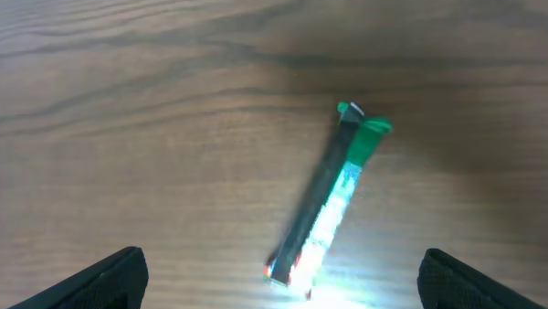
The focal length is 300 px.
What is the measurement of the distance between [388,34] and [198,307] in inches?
10.41

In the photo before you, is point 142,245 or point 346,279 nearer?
point 346,279

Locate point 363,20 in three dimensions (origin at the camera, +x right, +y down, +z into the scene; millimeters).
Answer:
(68, -102, 226)

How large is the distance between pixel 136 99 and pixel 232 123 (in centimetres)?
9.8

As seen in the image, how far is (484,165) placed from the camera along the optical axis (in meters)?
0.198

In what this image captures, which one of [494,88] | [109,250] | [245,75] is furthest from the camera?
[109,250]

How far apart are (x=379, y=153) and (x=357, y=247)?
7.1cm

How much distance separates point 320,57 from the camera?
0.763 ft

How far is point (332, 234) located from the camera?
0.710 ft

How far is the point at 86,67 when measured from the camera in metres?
0.292

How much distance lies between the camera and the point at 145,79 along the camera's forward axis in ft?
0.895

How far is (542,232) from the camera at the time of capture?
18.7 cm

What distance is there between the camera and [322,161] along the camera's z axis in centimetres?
22.6

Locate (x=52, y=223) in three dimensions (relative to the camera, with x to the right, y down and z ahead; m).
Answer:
(-0.216, 0.067, 0.290)

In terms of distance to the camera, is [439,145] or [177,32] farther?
[177,32]

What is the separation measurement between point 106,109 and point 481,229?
0.325 meters

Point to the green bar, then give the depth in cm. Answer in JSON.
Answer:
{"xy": [328, 197], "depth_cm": 21.3}

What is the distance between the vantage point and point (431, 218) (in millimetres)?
205
